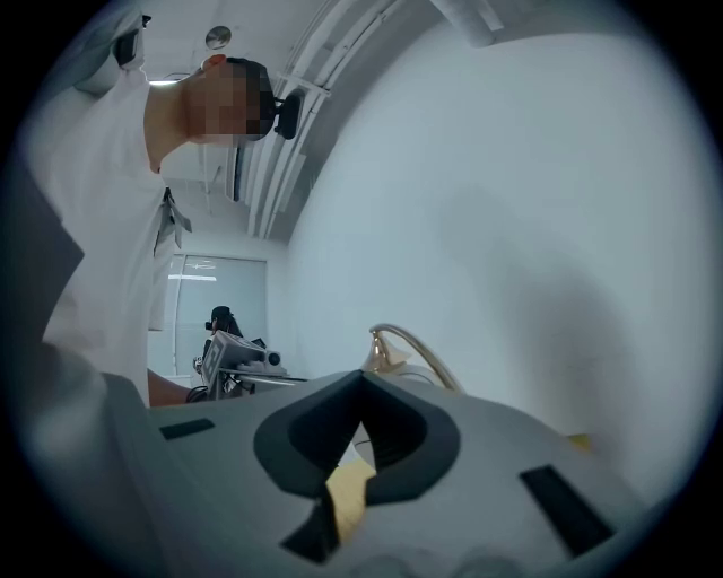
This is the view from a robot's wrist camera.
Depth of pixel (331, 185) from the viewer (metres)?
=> I'd say 1.31 m.
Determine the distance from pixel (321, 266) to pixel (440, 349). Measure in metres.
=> Best guess: 1.09 m.
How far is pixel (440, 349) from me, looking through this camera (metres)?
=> About 0.48 m from the camera.
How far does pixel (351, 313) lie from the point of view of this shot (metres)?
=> Somewhere near 0.92 m.
